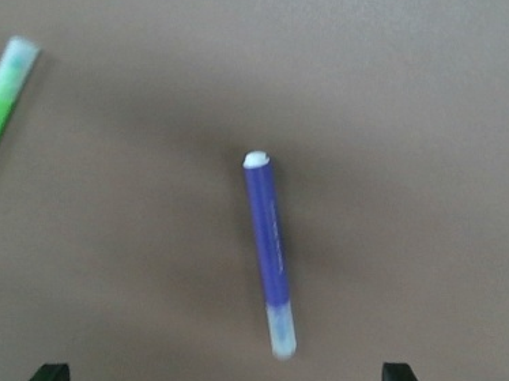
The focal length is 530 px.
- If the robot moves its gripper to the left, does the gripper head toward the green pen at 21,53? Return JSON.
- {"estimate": true}
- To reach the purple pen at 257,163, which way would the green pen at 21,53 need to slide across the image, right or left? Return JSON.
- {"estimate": "right"}
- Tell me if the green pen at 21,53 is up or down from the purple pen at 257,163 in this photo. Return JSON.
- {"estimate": "up"}
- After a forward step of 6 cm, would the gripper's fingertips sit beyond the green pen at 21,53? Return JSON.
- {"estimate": false}
